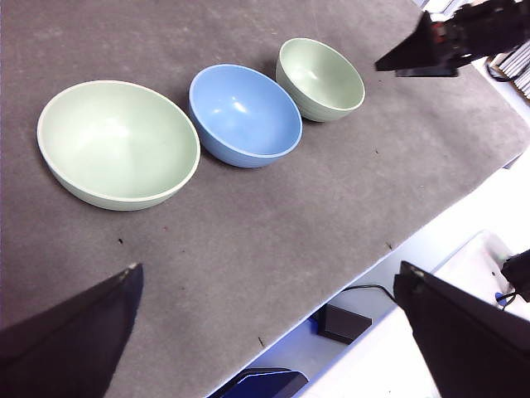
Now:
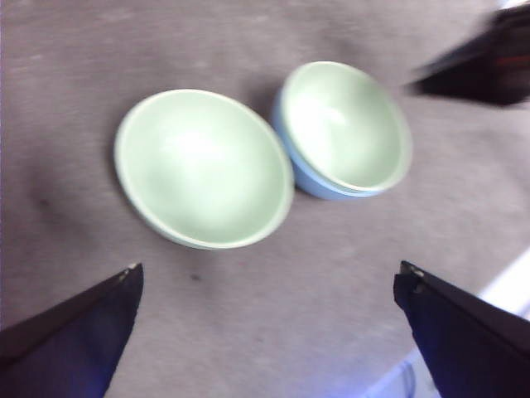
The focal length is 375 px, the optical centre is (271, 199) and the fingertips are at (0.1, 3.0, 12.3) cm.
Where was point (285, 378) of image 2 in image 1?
[206, 318]
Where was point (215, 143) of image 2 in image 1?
[135, 127]
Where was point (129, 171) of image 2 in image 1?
[50, 151]
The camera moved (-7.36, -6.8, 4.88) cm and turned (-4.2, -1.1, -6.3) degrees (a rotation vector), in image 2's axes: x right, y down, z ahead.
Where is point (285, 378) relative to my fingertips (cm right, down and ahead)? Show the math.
In image 1: (206, 318)
Lens distortion: small
Corrected for the turn = (206, 318) rotated by (4.2, 1.1, 6.3) degrees = (204, 281)
Parallax in y = 281 − 378 = -97 px
Pixels from centre = 281 − 199 = 82 px
Depth = (focal length × move down − pixels from centre × move ahead) ÷ parallax = (375 × (-6.8) − 82 × 4.88) ÷ (-97) = (-2550 − 400.16) ÷ (-97) = -2950.16 ÷ (-97) = 30.4 cm
Right of the camera = (x − centre x) × depth ÷ focal length = (285 − 271) × 30.4 ÷ 375 = 1.1 cm
Down from the camera = (y − centre y) × depth ÷ focal length = (378 − 199) × 30.4 ÷ 375 = 14.5 cm
From the fingertips = (right, down, depth) − fingertips = (1.1, 14.5, 30.4) − (0.1, 3.0, 12.3) = (1.0, 11.5, 18.1) cm
Is that point where the fingertips would close? no
